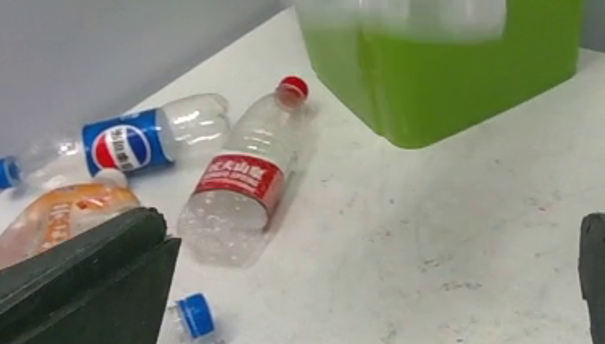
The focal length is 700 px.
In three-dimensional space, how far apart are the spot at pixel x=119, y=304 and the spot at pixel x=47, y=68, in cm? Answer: 67.6
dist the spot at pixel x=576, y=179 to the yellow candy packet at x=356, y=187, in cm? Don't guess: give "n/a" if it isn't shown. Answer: n/a
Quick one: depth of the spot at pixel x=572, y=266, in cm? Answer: 51.5
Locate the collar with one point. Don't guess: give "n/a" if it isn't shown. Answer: n/a
